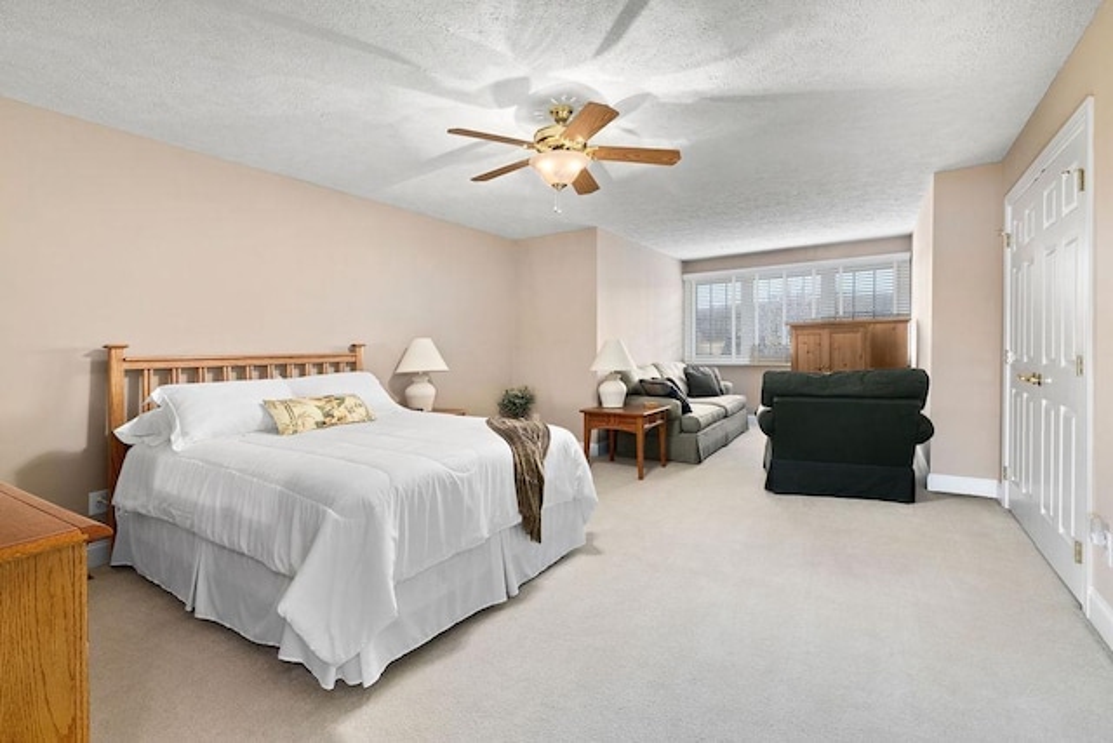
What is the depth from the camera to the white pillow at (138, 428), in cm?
279.1
